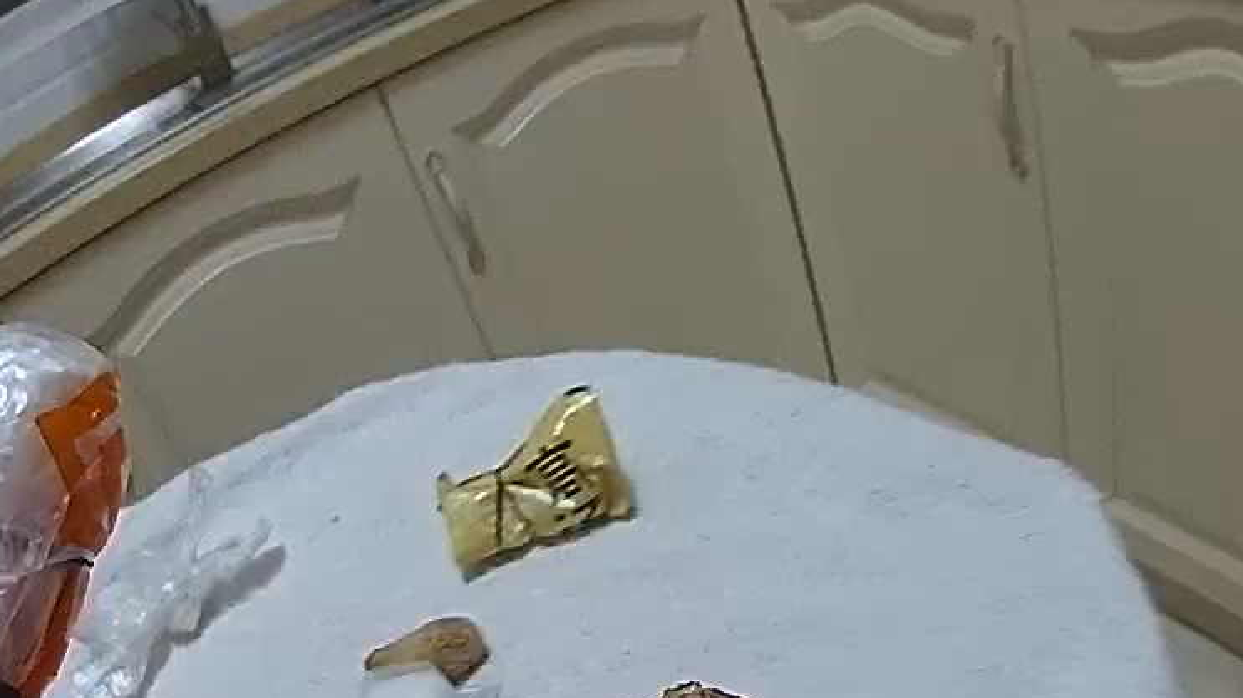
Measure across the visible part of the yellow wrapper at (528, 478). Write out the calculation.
Actual span ≈ 6.9 cm
Edge pixels: (439, 513), (617, 445)
Span in the image = √((617 - 439)² + (513 - 445)²) = 191 px
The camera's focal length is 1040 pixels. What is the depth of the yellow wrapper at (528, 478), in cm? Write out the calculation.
Depth = focal length × actual span / span in the image = 1040 × 6.9 / 191 = 37.6 cm
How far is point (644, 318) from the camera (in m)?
1.179
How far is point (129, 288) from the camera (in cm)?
85.8
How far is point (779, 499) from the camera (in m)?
0.355
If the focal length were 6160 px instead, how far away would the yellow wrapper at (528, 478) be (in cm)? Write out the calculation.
Depth = focal length × actual span / span in the image = 6160 × 6.9 / 191 = 222.5 cm
